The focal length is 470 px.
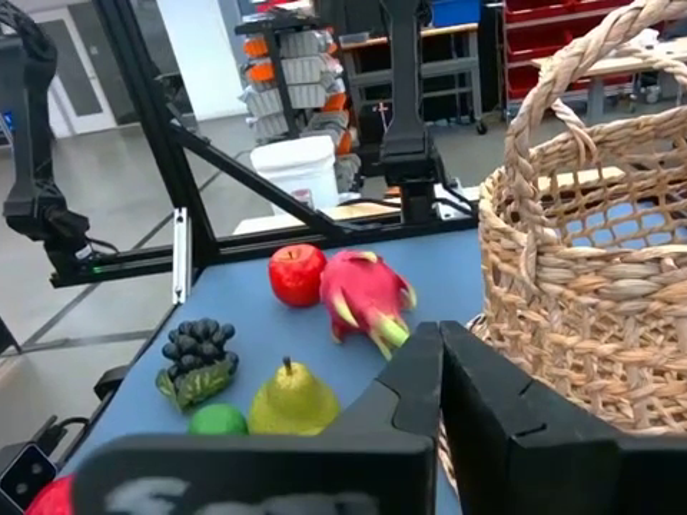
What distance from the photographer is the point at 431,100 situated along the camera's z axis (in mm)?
4182

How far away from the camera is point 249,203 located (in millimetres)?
3469

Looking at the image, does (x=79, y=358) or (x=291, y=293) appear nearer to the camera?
(x=291, y=293)

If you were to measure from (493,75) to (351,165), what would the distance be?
1765 mm

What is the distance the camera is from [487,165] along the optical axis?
3.295 metres

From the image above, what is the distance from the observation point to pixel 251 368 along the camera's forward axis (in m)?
0.523

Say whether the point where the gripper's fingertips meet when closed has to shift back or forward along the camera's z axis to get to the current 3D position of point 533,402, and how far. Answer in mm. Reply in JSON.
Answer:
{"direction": "back", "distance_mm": 44}

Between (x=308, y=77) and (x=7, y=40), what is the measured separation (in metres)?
1.980

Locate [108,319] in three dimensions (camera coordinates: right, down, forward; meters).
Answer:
(-1.213, 0.323, 2.525)

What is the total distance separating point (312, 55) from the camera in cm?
256.8

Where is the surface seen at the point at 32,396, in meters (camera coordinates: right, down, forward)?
(-1.287, 0.581, 2.048)

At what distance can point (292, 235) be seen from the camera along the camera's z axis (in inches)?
31.25

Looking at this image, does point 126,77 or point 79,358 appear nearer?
point 126,77

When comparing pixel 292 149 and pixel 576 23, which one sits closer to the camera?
pixel 292 149

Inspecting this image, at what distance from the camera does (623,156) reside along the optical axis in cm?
38.8

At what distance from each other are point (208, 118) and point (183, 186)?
204.02 inches

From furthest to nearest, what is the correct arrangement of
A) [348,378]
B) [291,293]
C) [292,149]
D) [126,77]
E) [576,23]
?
[576,23] > [292,149] > [126,77] > [291,293] > [348,378]

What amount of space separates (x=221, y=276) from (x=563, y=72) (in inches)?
25.77

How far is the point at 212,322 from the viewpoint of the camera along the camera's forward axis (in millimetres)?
537

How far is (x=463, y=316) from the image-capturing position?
1.715 ft

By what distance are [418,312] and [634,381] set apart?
34.9cm

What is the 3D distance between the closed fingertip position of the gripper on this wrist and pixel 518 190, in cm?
12.6

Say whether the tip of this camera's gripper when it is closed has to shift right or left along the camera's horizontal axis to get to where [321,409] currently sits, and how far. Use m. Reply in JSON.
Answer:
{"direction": "left", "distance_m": 0.039}

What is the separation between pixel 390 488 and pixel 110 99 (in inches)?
239.60

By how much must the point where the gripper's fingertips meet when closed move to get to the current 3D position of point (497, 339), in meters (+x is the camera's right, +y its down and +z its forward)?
(0.086, 0.038, 0.206)

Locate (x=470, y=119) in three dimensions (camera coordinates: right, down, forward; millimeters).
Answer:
(1198, -1303, 4265)

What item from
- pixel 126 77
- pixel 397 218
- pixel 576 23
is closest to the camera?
pixel 126 77
